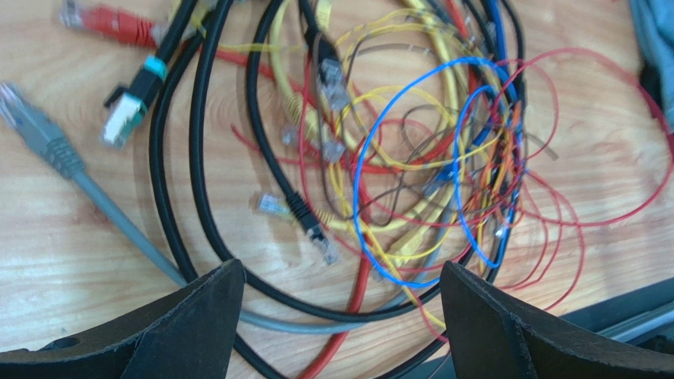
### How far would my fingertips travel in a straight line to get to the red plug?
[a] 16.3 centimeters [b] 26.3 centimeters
[a]

